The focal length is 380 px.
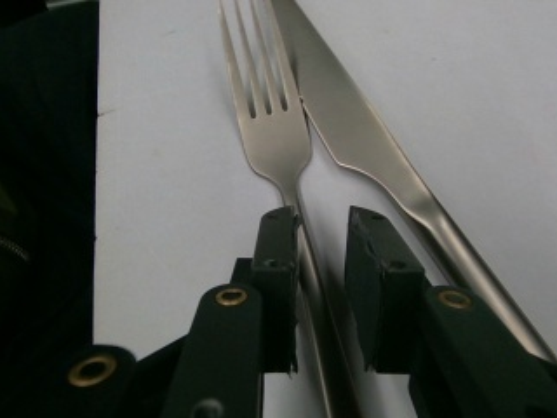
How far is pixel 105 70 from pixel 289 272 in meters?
0.129

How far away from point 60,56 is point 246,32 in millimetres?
153

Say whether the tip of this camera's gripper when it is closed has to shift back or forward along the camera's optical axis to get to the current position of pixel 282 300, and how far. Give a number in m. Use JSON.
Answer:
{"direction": "back", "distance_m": 0.043}

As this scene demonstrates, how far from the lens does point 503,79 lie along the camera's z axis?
0.136m

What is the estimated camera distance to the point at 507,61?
0.454 feet

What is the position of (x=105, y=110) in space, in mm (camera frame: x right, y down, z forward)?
(-66, -38, 145)

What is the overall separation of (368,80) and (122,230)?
0.335 ft

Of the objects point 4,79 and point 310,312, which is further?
point 4,79

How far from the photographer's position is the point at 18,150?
0.214m

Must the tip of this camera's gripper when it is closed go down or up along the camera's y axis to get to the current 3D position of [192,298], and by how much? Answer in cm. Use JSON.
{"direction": "down", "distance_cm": 2.1}

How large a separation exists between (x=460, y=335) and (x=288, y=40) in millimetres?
123

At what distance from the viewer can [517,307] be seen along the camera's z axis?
10.5 cm

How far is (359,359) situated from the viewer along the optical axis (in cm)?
9.3

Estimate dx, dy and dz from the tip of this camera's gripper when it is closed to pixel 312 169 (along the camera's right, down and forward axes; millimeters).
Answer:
(1, -20, 16)

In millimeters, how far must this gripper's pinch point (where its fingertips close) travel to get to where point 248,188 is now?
29

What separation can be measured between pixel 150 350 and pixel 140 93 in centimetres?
9.5

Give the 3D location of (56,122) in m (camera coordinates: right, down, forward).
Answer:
(-0.129, -0.050, 0.220)

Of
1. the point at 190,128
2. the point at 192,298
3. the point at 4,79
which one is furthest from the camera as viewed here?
the point at 4,79

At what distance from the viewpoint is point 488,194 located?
0.121 metres

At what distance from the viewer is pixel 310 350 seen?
0.306ft

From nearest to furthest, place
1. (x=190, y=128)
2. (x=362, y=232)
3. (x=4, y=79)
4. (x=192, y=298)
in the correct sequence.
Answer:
(x=362, y=232) < (x=192, y=298) < (x=190, y=128) < (x=4, y=79)

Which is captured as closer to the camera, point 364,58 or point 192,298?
point 192,298

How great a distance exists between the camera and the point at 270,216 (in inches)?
3.54

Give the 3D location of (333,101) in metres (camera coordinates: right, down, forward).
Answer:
(0.019, -0.038, 0.133)

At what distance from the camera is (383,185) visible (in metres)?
0.116

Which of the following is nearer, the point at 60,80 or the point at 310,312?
the point at 310,312
